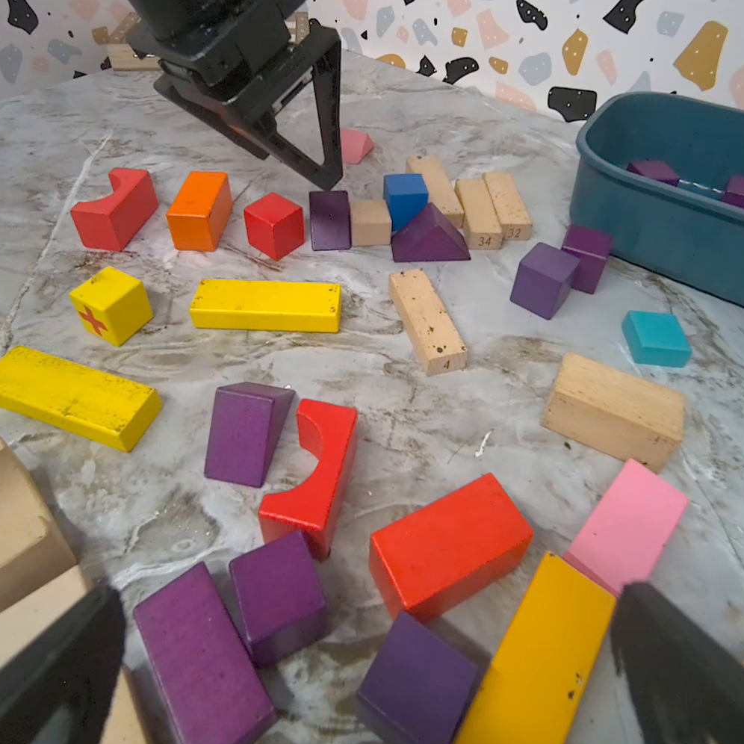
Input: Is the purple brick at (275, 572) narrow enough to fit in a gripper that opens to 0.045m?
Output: Yes
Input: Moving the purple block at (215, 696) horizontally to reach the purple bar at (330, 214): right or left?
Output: Right
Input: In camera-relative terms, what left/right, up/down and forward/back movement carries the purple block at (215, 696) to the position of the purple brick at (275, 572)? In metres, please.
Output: 0.02m to the right, 0.03m up, 0.01m forward
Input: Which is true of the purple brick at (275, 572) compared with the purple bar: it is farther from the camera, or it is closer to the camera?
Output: Closer
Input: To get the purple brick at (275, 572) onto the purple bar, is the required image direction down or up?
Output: Up
